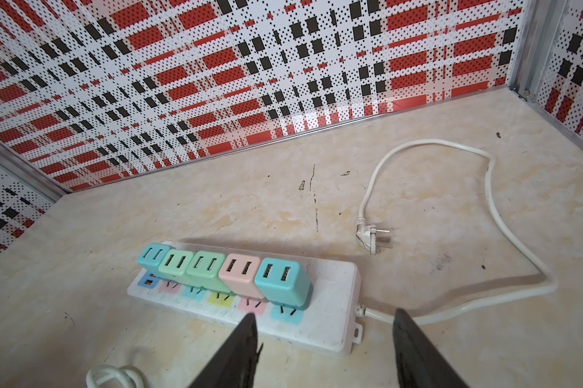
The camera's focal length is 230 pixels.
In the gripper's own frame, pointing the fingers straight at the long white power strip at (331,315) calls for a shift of 0.01m to the right and 0.10m down.
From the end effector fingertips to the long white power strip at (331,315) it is 0.13m.
